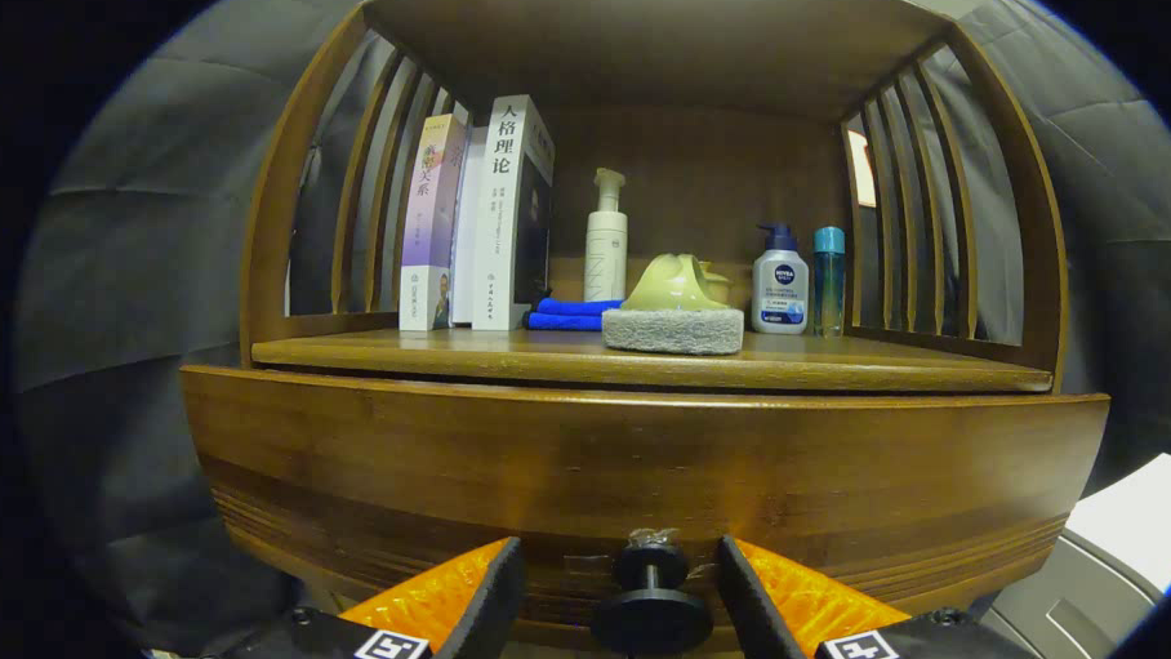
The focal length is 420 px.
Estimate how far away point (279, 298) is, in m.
0.21
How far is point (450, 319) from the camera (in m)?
0.37
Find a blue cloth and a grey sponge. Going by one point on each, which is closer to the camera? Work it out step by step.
Blue cloth: pixel (544, 321), depth ≈ 35.3 cm
Grey sponge: pixel (658, 332), depth ≈ 19.7 cm
Comparison: 19.7 < 35.3
Closer to the camera: grey sponge
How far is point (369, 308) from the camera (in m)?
0.33
